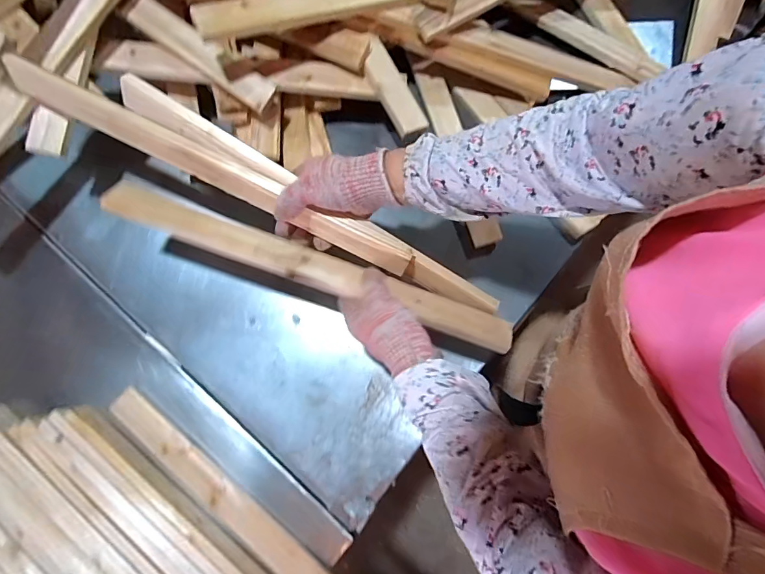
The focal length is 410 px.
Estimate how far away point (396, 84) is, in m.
0.567
